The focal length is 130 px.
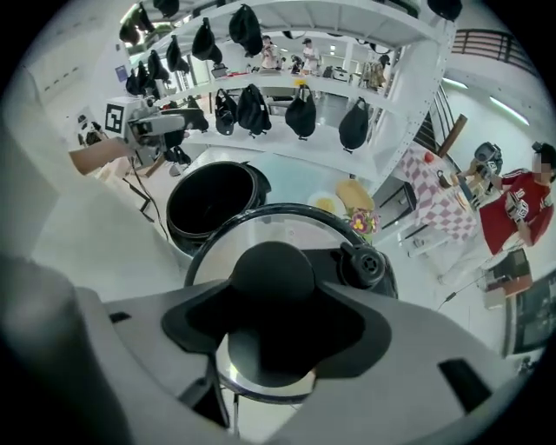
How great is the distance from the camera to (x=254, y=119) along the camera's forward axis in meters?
0.588

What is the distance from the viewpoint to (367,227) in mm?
320

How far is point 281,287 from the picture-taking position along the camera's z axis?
3.74 inches

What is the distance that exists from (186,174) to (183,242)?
1598 millimetres

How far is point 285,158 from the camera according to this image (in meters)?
0.681

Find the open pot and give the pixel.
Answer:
(208, 199)

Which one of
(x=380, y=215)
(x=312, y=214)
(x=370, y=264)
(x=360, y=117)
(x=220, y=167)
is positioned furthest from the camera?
(x=380, y=215)

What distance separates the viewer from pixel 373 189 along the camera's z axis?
782 mm

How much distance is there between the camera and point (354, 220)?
0.338m

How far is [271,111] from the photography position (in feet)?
4.366

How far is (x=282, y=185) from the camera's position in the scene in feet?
1.878

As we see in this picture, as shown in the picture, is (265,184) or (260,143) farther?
(260,143)

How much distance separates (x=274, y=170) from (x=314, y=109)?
35.2 centimetres

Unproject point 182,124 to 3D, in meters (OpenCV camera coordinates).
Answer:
(-0.154, -0.154, 0.158)

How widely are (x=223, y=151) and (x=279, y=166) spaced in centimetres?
134.2

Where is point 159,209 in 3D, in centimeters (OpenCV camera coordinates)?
(-150.8, -11.7, 135.2)

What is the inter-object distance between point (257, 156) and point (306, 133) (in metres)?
0.299
